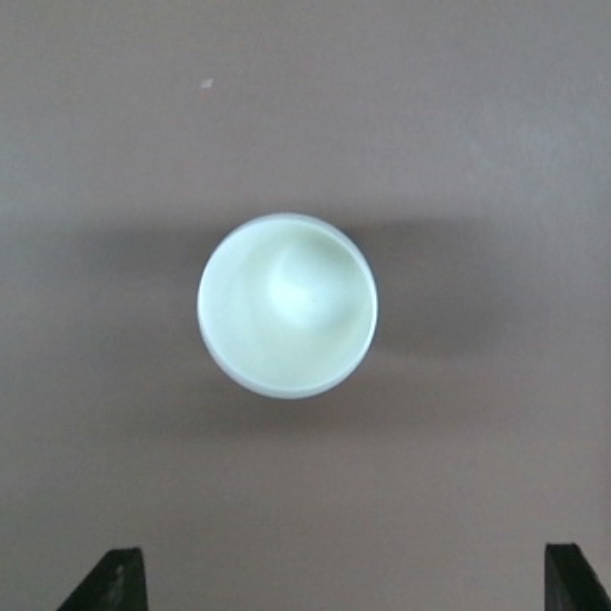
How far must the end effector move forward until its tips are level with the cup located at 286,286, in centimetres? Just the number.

20.1

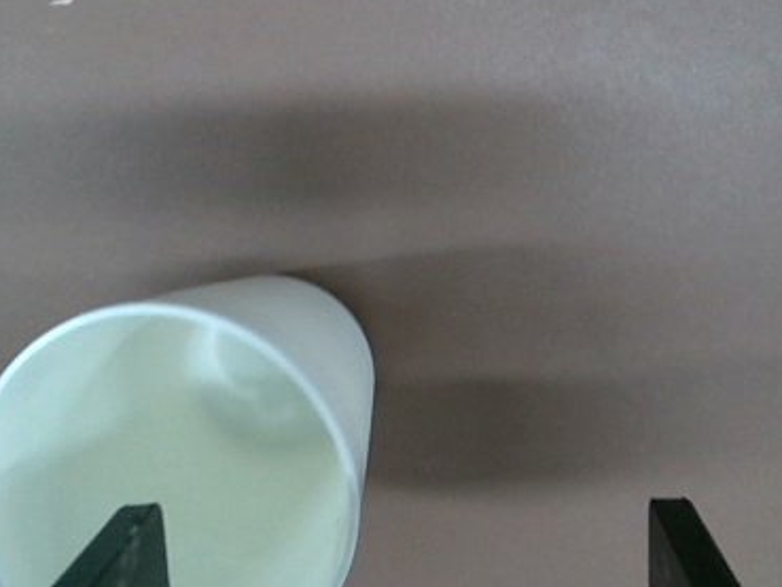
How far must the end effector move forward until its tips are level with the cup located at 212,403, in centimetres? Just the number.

6.9

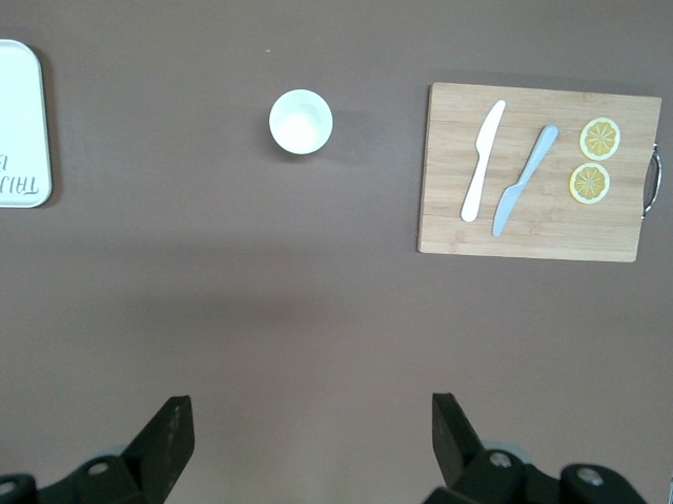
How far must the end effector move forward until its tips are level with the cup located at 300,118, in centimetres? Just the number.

38.4

